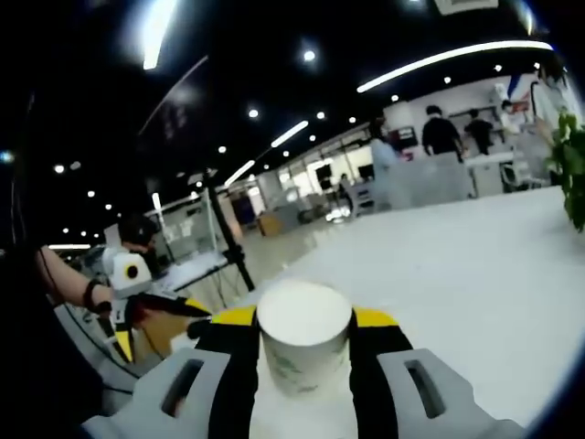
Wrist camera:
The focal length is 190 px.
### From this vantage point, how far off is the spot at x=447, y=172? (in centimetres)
78.3 centimetres.

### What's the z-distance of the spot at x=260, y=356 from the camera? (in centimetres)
31.7 centimetres.

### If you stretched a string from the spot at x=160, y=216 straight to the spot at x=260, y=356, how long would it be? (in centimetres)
586.4 centimetres.

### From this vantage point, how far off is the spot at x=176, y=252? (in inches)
186.3 inches.

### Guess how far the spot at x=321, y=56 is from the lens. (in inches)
84.0 inches.

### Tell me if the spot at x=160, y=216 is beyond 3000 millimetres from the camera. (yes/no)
Yes.

